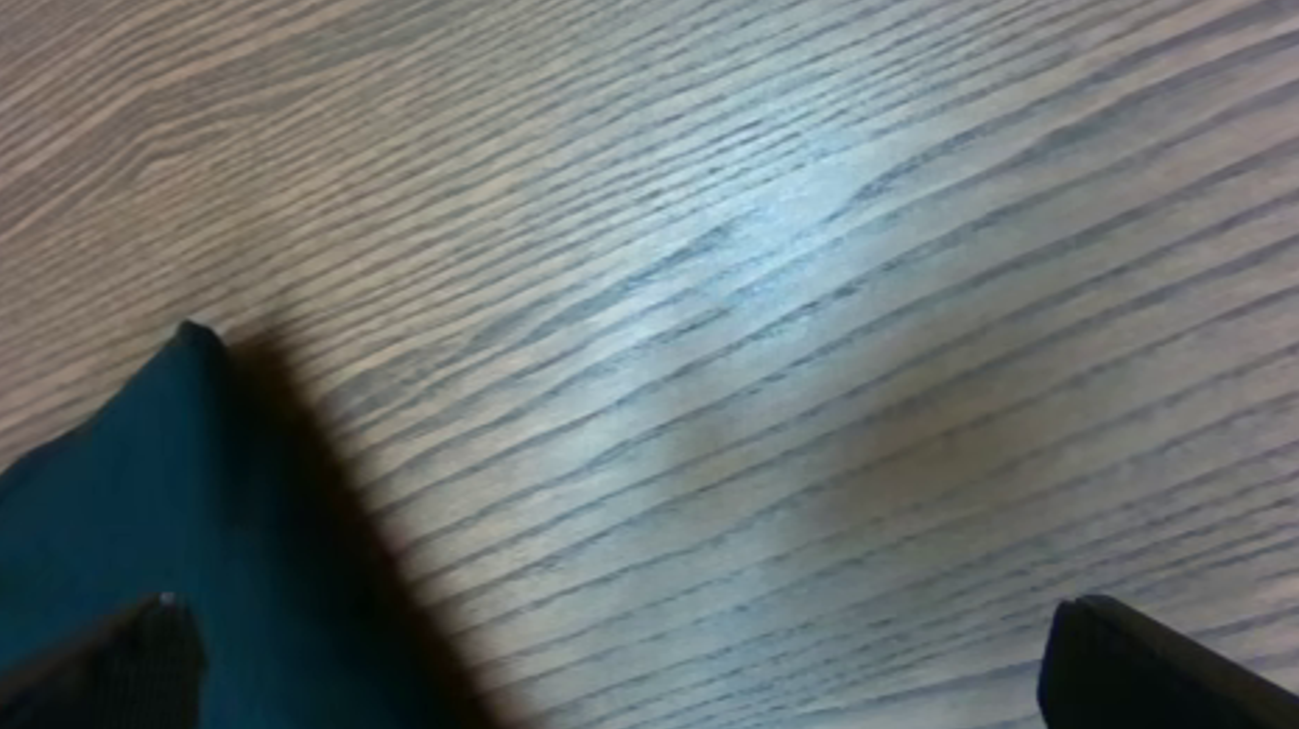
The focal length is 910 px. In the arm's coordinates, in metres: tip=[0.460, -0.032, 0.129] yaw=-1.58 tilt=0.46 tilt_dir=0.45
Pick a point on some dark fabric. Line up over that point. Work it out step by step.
Dark fabric: at (160, 504)
Where the gripper would land: (741, 441)
Gap right in the picture ≈ -0.133 m
Gap up in the picture ≈ -0.013 m
Picture right, in the arm's axes = (cos(yaw), sin(yaw)) = (cos(-1.58), sin(-1.58)) = (-0.009, -1.000)
Picture up, in the arm's axes = (-sin(yaw), cos(yaw)) = (1.000, -0.009)
Move = gap right × picture right + gap up × picture up = -0.133 × (-0.009, -1.000) + (-0.013) × (1.000, -0.009) = (-0.012, 0.133) m
New position = tip + move = (0.460, -0.032) + (-0.012, 0.133) = (0.448, 0.101) m
Length of the move = √((-0.012)² + 0.133²) = 0.134 m
Lined up before moving (within 0.02 m)? 0.134 ≥ 0.02, so no
